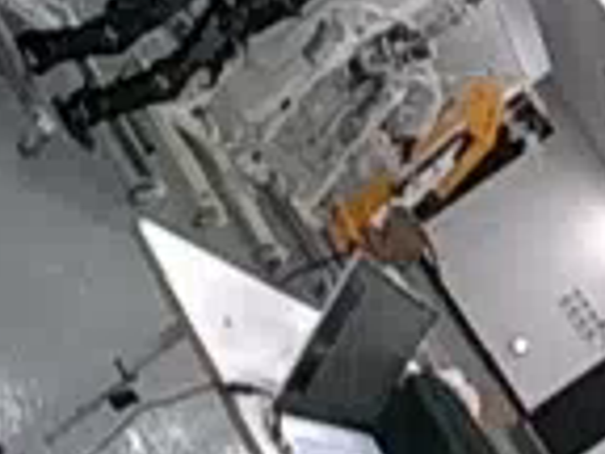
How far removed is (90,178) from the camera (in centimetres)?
349.9

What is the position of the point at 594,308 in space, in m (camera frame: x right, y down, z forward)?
(2.728, 0.772, 8.224)

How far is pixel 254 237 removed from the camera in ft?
15.430

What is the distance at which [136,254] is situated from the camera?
3406 millimetres

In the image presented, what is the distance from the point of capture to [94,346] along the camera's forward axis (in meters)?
2.710

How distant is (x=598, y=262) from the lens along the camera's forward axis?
821.7cm

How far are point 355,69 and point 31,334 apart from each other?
2.436m

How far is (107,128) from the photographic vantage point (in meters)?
3.922

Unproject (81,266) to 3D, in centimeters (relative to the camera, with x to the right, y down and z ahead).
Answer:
(-63.4, 12.2, 296.9)

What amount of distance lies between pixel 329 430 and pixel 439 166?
5.402m

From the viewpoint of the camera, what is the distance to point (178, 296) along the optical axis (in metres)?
1.219

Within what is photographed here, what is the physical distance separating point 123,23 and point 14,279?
1.166 metres

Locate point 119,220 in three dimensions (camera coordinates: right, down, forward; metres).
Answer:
(-0.616, -0.021, 3.473)

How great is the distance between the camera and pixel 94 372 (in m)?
2.618

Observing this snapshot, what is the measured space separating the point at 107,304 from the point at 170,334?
1665mm

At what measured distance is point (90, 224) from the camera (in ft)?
10.616
